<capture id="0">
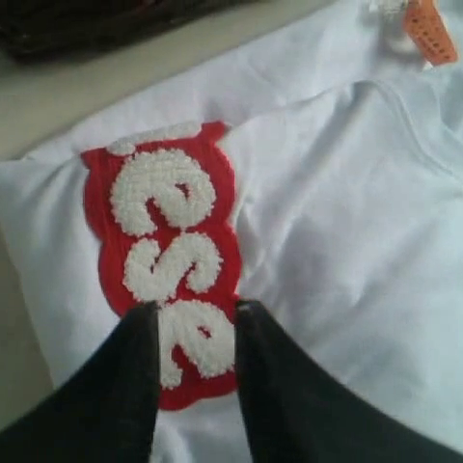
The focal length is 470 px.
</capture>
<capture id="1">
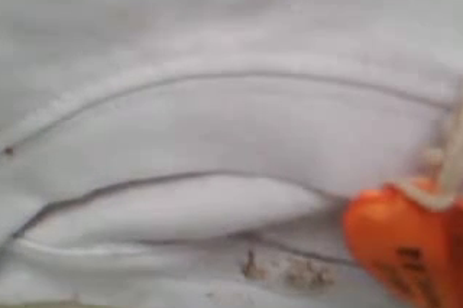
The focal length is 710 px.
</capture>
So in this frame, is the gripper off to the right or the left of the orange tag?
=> left
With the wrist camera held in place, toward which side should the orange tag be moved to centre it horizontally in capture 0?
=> left
